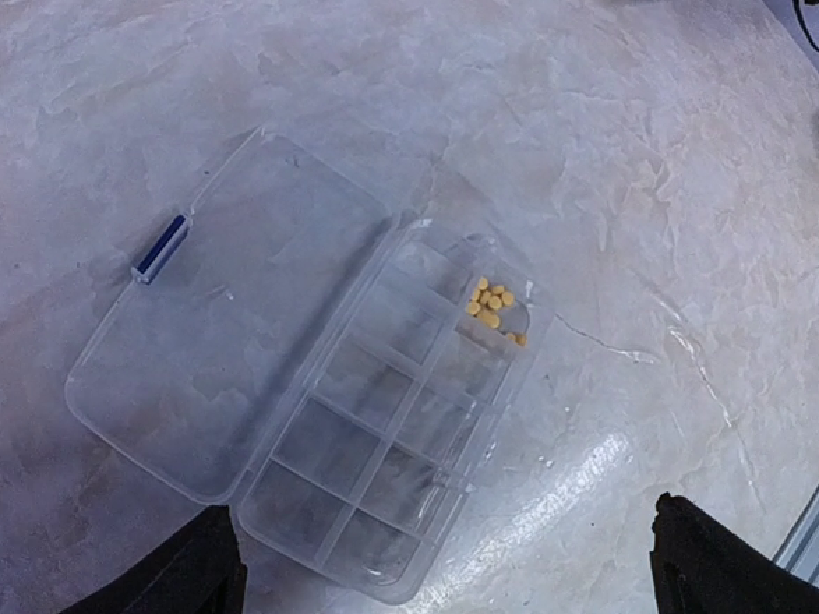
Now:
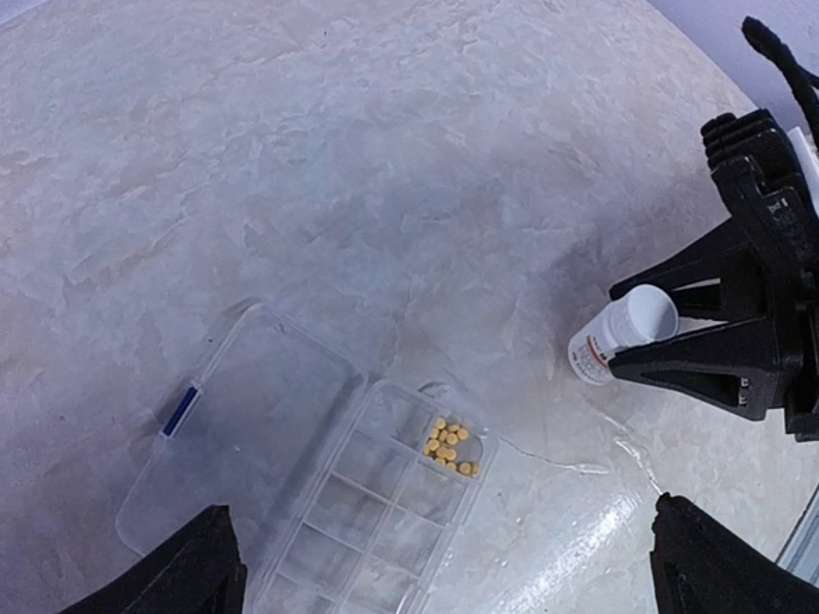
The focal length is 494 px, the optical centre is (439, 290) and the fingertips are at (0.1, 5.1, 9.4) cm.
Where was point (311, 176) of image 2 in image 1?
[339, 13]
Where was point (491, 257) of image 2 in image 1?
[538, 114]
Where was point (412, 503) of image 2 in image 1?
[444, 380]
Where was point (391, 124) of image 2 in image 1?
out of view
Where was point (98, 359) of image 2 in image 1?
[68, 196]
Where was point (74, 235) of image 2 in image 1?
[59, 65]
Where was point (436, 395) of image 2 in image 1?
[479, 248]
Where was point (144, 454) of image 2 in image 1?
[111, 306]
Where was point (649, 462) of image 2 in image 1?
[702, 360]
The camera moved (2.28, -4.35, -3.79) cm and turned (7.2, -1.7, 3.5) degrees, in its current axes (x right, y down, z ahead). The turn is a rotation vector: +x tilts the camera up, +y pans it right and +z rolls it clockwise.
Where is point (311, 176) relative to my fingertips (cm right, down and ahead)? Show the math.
In image 1: (339, 13)
Lens distortion: too large to triangulate
Estimated depth ≈ 27.7 cm
Right of the camera ≈ -7.5 cm
Down from the camera ≈ -6.7 cm
Offset = (right, down, depth) - fingertips = (-7.5, -6.7, 27.7) - (0.1, 5.1, 9.4) = (-7.6, -11.8, 18.3) cm
Between the fingers? no
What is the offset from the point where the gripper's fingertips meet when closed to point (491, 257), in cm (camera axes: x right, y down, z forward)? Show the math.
In image 1: (538, 114)
Lens distortion: too large to triangulate
Estimated depth ≈ 28.1 cm
Right of the camera = (x - centre x) · depth / focal length = (491 - 439) · 28.1 / 494 = 3.0 cm
Down from the camera = (y - centre y) · depth / focal length = (257 - 290) · 28.1 / 494 = -1.9 cm
Offset = (right, down, depth) - fingertips = (3.0, -1.9, 28.1) - (0.1, 5.1, 9.4) = (2.9, -7.0, 18.7) cm
Between the fingers? no
